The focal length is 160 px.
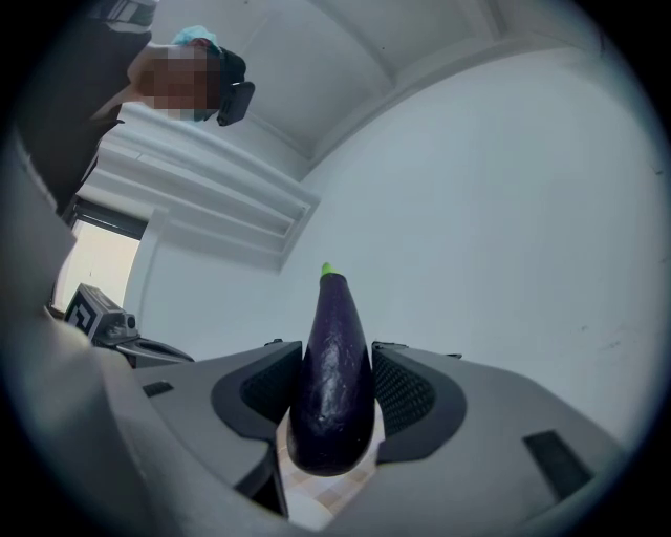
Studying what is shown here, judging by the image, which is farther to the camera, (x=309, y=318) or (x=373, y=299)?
(x=309, y=318)

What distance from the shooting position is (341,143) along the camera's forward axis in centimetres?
144.6

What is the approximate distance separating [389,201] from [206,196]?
1.292m

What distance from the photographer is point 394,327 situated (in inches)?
21.42

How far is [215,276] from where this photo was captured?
0.965 meters

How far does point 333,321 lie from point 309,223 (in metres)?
1.131

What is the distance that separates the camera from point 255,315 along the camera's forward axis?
43.22 inches

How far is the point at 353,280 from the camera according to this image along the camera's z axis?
2.420 ft

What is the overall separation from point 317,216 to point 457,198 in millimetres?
877

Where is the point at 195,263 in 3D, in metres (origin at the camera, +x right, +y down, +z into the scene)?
(-0.971, -0.015, 0.881)

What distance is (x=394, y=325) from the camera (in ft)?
1.791

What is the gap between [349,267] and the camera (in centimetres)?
77.4

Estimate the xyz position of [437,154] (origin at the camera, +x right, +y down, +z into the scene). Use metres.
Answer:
(0.458, -0.503, 0.555)

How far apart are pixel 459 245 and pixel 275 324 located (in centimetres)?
128.6

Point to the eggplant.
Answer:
[332,390]

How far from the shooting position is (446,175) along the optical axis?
0.518m

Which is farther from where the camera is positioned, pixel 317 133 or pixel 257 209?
pixel 317 133

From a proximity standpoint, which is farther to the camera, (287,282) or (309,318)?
(287,282)
